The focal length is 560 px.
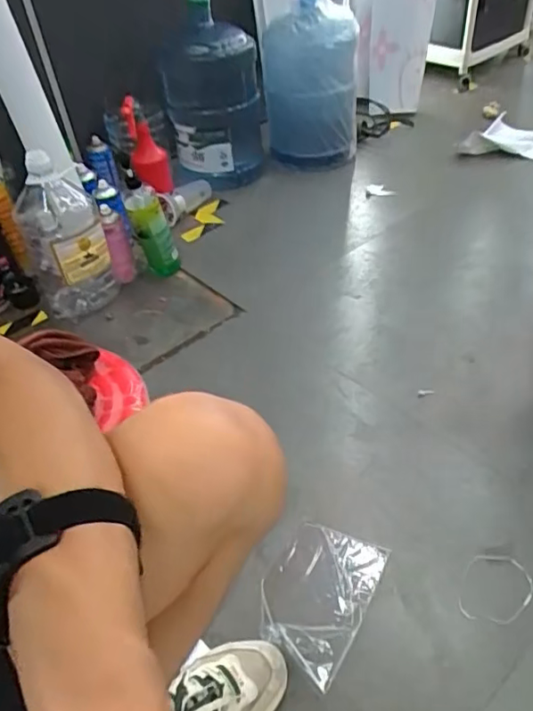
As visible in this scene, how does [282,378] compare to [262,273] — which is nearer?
[282,378]

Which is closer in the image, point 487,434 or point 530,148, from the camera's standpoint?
point 487,434

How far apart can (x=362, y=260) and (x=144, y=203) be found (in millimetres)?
527

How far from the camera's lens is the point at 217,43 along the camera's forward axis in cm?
147.0

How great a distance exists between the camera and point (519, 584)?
733mm

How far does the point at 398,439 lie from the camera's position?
3.080 ft

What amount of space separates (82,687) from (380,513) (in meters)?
0.695

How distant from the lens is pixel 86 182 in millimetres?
1438

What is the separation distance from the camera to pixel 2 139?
129.0 centimetres

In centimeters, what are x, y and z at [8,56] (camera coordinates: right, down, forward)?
(-51.0, -59.1, 116.2)

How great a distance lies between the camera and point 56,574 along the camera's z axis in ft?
0.781

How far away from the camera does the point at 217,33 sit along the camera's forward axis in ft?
4.742

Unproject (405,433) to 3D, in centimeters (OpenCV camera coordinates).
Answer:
(24.1, 13.5, 94.7)

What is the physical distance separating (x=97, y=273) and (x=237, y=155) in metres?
0.702

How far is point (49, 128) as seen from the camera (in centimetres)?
123.4

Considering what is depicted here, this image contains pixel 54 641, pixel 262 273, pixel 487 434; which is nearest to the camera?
pixel 54 641

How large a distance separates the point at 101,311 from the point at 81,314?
1.70 inches

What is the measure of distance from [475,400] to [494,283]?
15.91 inches

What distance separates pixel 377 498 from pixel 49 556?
0.682 meters

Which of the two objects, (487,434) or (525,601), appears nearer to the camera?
(525,601)

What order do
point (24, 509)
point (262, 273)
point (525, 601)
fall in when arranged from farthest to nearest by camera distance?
point (262, 273)
point (525, 601)
point (24, 509)

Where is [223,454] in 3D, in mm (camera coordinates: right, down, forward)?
(-25, 58, 324)

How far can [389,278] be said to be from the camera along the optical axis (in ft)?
4.409
